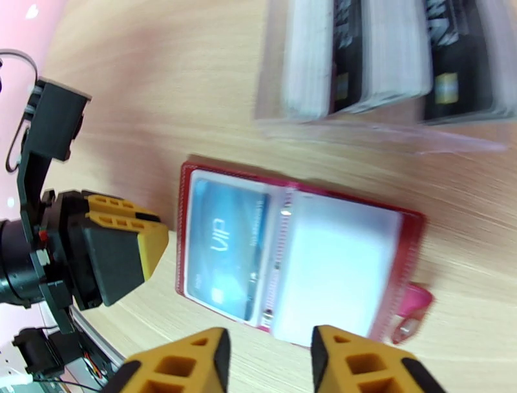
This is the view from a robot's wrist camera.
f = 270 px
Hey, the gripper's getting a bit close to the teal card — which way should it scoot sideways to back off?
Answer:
Right
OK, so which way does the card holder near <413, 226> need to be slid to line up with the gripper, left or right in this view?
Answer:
Left
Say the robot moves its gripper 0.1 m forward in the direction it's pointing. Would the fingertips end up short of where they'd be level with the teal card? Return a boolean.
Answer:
False
